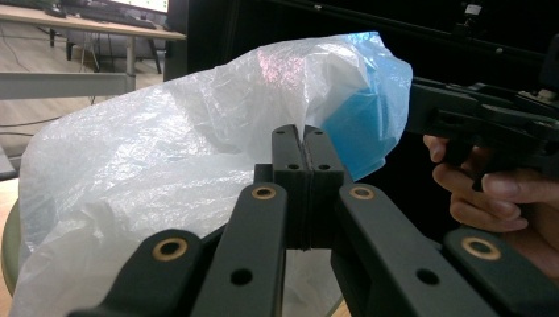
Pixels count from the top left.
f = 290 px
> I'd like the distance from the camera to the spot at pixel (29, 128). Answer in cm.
177.3 cm.
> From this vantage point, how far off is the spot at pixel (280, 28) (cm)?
145.7 cm.
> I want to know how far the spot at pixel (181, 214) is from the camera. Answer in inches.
4.1 in.
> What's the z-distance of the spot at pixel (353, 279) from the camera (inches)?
3.0 in.
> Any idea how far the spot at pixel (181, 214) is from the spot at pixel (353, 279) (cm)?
6.4 cm.
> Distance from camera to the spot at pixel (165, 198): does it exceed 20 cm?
No.
